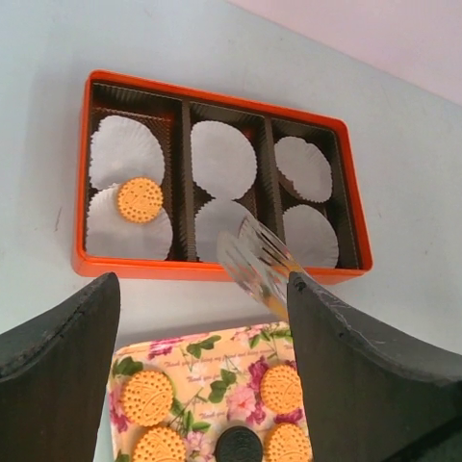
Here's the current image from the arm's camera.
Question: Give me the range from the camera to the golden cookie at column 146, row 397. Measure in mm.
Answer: roughly 372mm

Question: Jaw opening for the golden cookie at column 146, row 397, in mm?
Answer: roughly 46mm

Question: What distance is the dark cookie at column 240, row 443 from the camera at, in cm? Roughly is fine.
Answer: roughly 39cm

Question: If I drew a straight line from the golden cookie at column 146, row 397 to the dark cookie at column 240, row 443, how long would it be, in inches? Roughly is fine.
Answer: roughly 4in

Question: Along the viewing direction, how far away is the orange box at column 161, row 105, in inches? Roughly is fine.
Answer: roughly 18in

